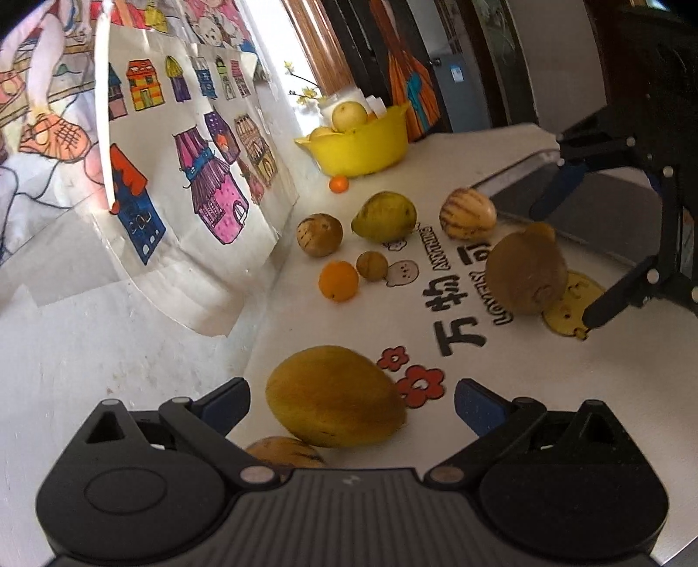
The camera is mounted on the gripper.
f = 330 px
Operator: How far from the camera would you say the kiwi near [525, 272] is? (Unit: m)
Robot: approx. 0.177 meters
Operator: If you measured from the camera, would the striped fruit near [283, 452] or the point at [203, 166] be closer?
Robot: the striped fruit near [283, 452]
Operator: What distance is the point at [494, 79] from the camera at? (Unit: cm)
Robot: approx. 184.6 centimeters
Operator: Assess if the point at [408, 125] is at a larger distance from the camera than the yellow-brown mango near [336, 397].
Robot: yes
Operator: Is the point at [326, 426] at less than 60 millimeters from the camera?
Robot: no
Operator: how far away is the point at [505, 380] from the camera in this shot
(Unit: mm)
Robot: approx. 170 millimeters
